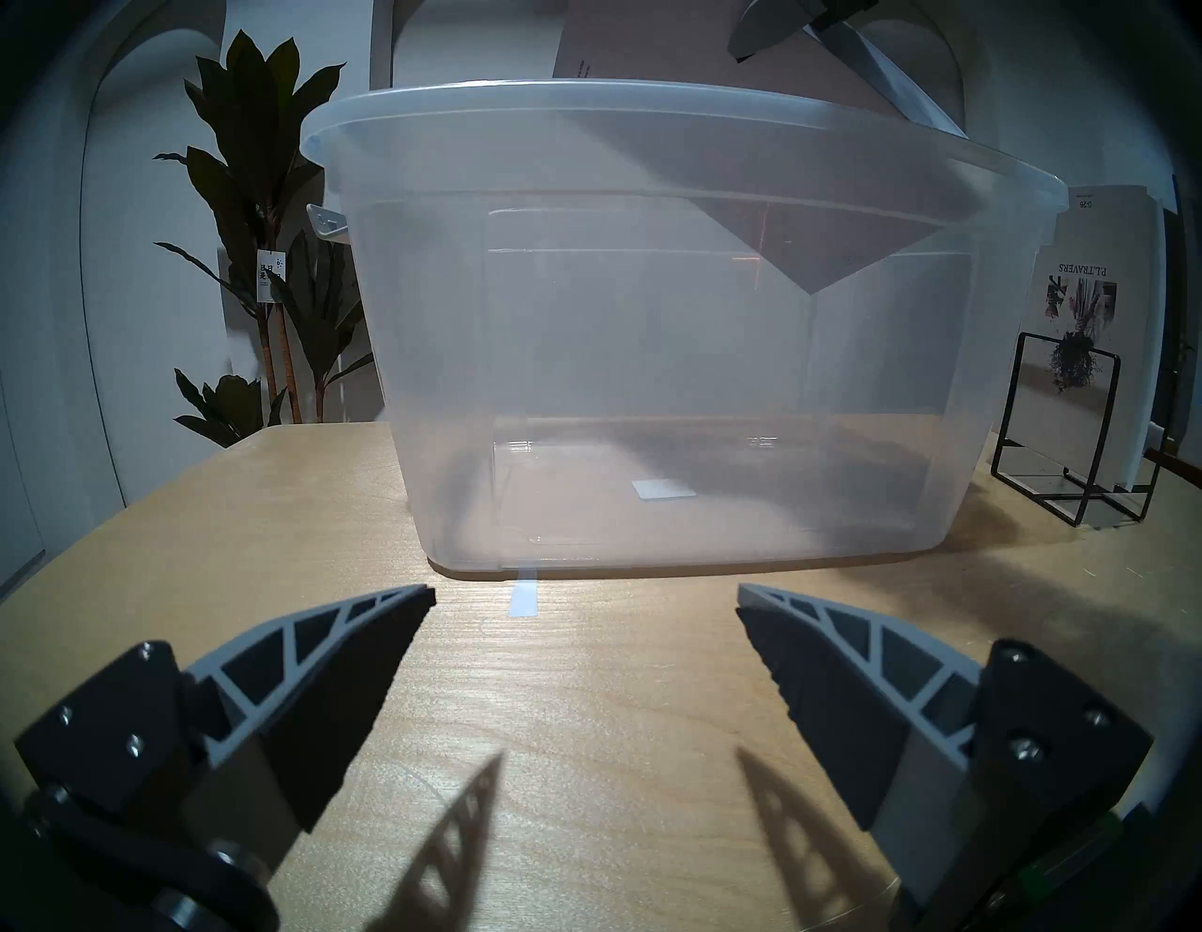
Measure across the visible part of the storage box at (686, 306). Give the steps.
Physical span ≈ 22.5 cm
Opposite edges: (682, 84), (691, 564)
Apparent span = √((691 - 682)² + (564 - 84)²) = 480 px
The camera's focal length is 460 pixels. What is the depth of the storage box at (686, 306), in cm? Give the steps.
Depth = focal length · physical span / apparent span = 460 · 22.5 / 480 = 21.6 cm
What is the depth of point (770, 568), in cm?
26.3
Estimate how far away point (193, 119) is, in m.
1.048
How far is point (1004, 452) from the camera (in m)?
0.390
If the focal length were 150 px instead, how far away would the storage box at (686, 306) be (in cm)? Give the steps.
Depth = focal length · physical span / apparent span = 150 · 22.5 / 480 = 7.0 cm
